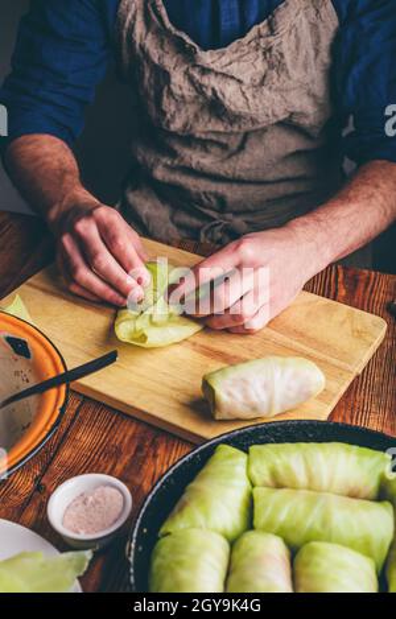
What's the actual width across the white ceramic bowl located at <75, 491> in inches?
2.9 inches.
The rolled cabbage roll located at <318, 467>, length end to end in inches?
4.4 inches.
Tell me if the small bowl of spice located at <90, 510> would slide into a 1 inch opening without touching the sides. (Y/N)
N.
